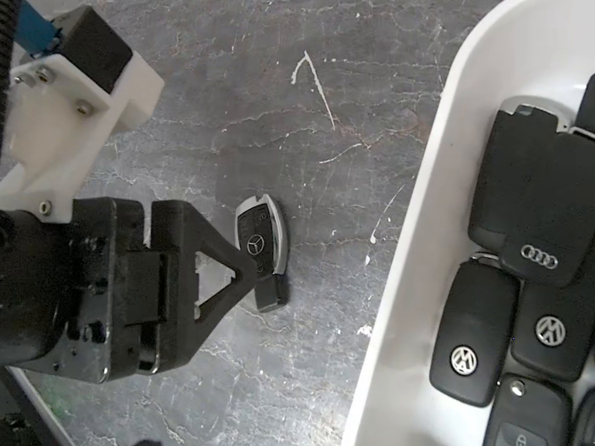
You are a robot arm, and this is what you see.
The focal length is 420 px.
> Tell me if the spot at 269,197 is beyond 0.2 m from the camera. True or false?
True
